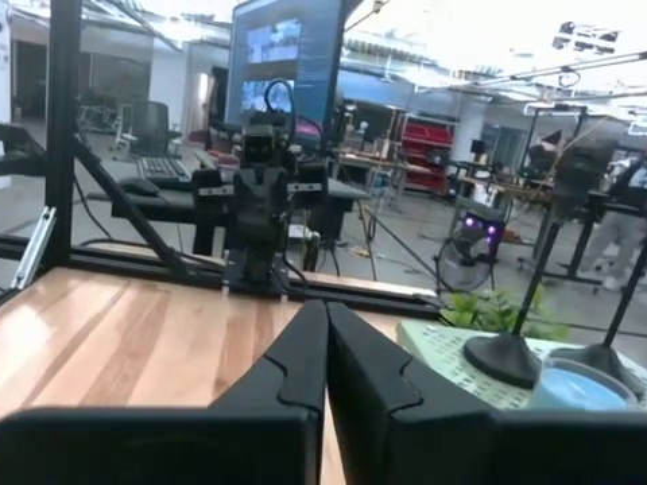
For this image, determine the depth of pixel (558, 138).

4989mm.

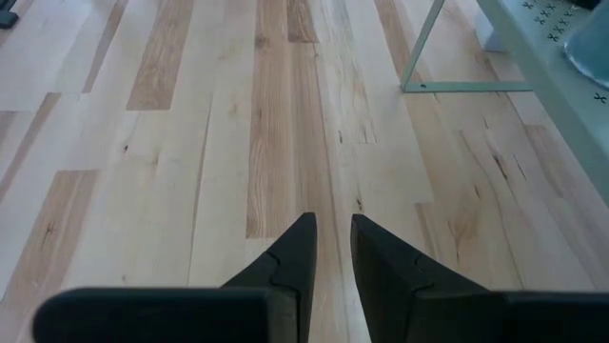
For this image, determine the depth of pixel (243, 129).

320mm.

